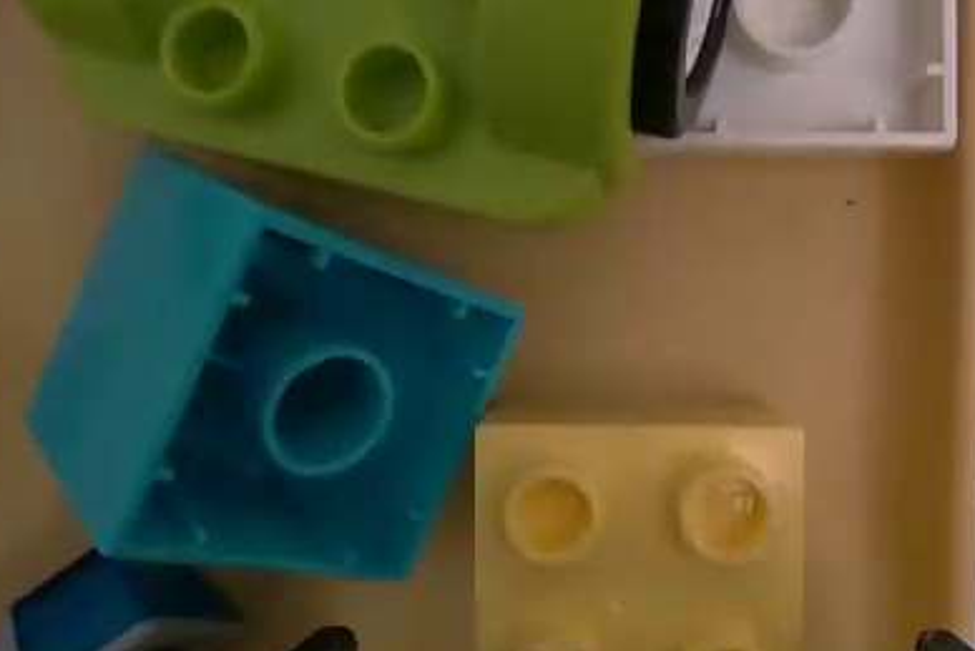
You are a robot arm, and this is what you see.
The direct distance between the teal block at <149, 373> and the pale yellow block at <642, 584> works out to 0.049 metres.
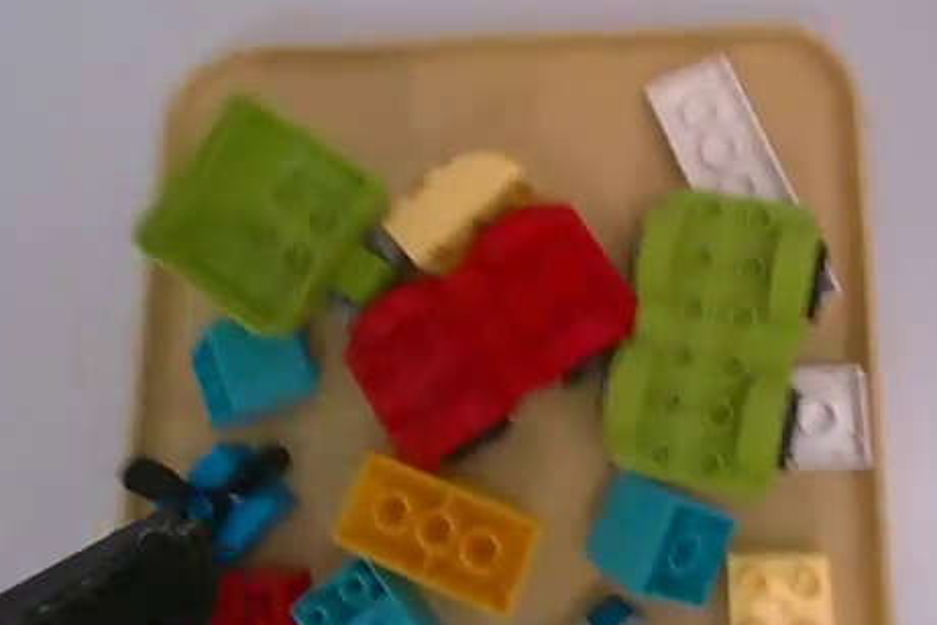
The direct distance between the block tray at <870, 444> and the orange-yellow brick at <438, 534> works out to 0.147 metres.
